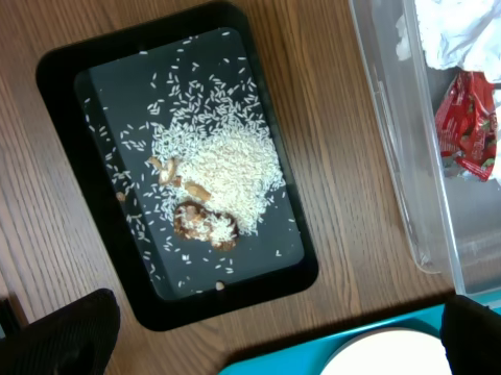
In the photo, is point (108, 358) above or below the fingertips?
Below
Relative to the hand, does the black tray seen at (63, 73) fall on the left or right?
Left
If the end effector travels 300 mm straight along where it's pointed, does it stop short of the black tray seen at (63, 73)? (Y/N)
N
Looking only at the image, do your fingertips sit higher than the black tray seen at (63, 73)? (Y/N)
N
